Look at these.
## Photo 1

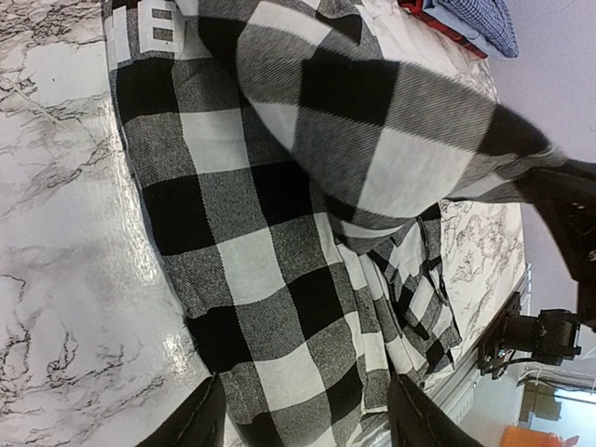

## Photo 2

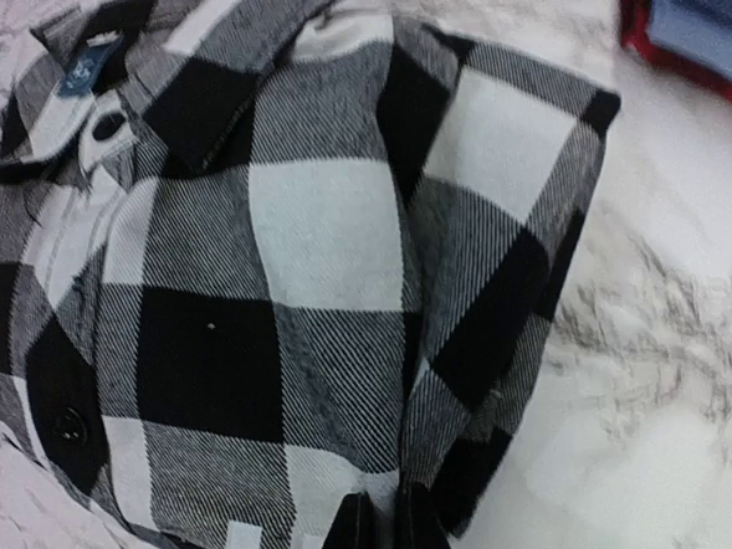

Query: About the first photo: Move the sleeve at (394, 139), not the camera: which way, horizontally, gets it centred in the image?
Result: Left.
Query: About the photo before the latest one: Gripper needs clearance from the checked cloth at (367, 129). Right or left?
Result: Left.
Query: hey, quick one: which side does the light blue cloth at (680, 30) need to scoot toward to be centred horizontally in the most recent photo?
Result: Left.
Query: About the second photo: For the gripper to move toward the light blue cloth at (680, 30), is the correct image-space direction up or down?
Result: Up.
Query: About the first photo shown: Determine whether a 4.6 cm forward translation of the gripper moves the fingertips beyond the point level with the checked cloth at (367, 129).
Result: No.
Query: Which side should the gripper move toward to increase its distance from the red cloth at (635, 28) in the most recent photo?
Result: Left.
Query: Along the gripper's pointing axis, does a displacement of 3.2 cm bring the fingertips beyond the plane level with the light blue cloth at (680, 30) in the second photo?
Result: No.
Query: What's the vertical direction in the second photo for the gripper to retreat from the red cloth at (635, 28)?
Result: Down.
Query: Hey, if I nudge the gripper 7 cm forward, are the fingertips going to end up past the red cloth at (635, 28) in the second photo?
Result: No.
